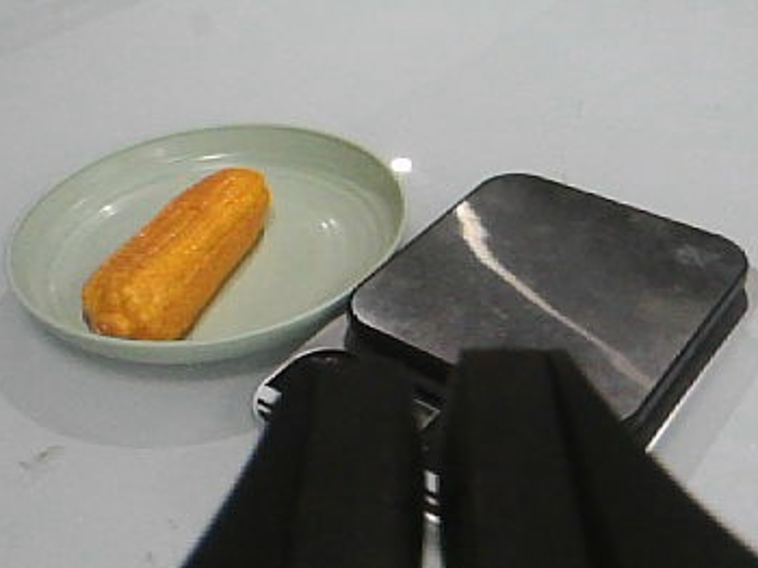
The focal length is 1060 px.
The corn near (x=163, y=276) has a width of 45 mm.
